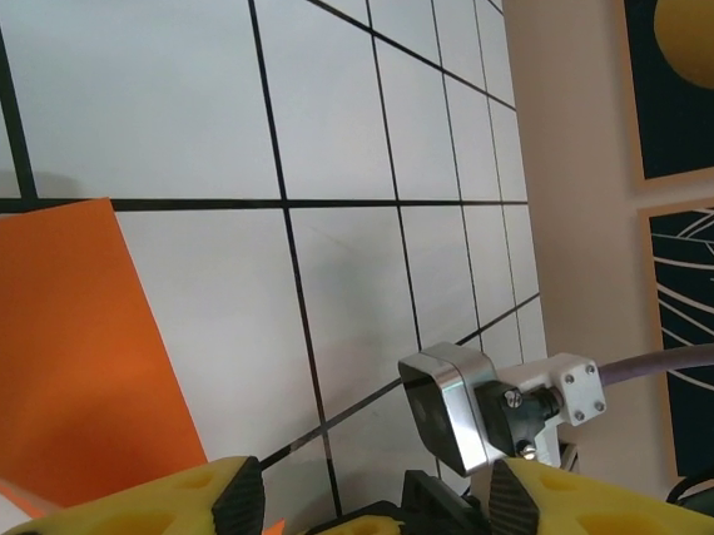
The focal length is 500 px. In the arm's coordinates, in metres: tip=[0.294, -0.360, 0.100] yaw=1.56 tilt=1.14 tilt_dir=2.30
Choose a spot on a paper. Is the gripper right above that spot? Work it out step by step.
Paper: pixel (72, 360)
Going straight down, the gripper lands at: (120, 453)
Error right in the image ≈ -0.016 m
Error up in the image ≈ 0.025 m
Image right, in the arm's axes = (cos(yaw), sin(yaw)) = (cos(1.56), sin(1.56)) = (0.011, 1.000)
Image up, in the arm's axes = (-sin(yaw), cos(yaw)) = (-1.000, 0.011)
Move = error right * image right + error up * image up = -0.016 * (0.011, 1.000) + 0.025 * (-1.000, 0.011) = (-0.025, -0.016) m
New position = tip + move = (0.294, -0.360) + (-0.025, -0.016) = (0.269, -0.376) m
Distance to move = sqrt((-0.025)^2 + (-0.016)^2) = 0.030 m
Lined up (within 0.02 m)? 0.030 >= 0.02, so no
